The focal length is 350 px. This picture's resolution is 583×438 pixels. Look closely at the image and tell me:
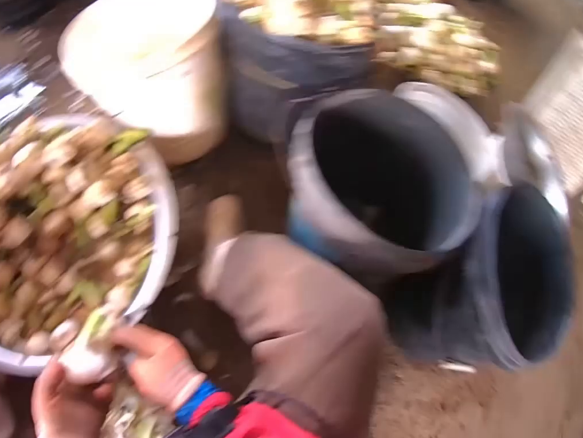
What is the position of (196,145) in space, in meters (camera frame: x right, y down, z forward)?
(-0.216, -0.172, 0.782)

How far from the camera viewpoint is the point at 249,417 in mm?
366

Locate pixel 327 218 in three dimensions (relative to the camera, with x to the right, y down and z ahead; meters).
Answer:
(0.052, 0.000, 0.502)

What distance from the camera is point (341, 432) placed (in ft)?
1.137

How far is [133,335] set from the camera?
0.379m

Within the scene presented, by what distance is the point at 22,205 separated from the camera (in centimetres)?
51.1

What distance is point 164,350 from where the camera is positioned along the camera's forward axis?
0.380 meters

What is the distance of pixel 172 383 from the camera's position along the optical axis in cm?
36.6

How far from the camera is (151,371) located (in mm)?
362

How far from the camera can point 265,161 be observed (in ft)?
2.971

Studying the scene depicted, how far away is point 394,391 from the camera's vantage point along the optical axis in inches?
28.97
